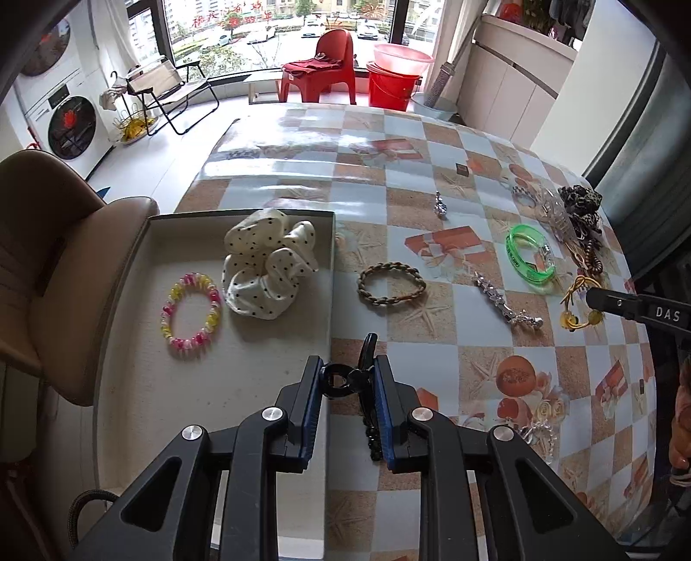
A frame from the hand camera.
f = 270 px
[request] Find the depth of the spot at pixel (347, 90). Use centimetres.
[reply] About 155.4 centimetres from the camera.
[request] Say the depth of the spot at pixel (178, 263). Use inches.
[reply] Looks like 9.3 inches.
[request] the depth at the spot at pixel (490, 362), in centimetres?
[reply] The depth is 22.1 centimetres.
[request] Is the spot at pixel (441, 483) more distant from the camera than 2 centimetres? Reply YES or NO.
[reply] YES
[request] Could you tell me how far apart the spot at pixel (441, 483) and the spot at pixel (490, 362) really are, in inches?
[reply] Looks like 8.2 inches.
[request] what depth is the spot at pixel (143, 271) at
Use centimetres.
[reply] Looks like 22.2 centimetres.
